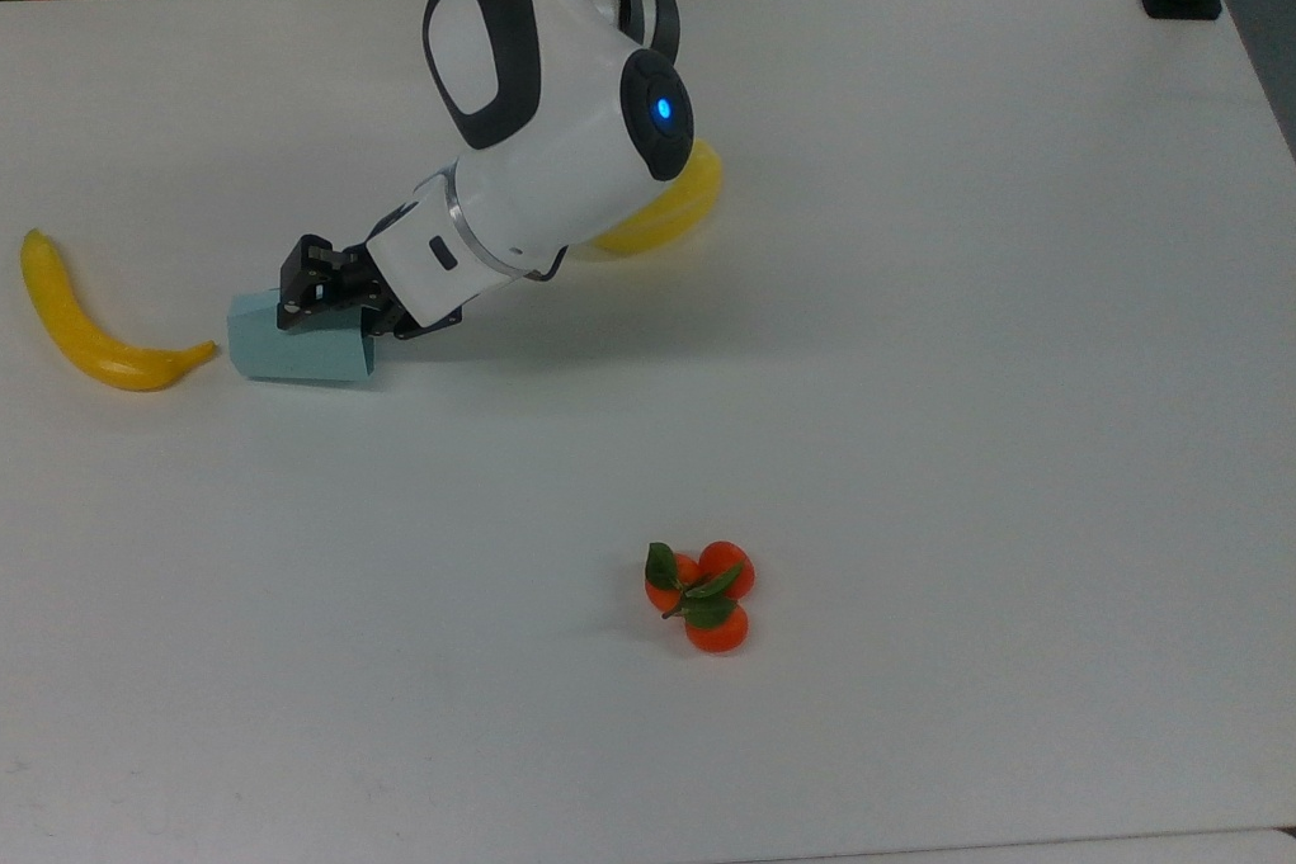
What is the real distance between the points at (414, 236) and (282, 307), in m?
0.194
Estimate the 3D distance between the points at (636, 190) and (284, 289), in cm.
28.2
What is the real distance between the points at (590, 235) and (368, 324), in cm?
24.9
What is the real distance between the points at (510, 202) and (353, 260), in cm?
15.9
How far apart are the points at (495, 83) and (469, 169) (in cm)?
6.5
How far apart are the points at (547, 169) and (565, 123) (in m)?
0.027
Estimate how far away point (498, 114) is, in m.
0.644
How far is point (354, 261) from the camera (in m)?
0.778
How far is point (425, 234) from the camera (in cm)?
68.4
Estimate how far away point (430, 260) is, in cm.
68.3
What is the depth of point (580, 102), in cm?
61.7
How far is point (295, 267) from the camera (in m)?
0.782
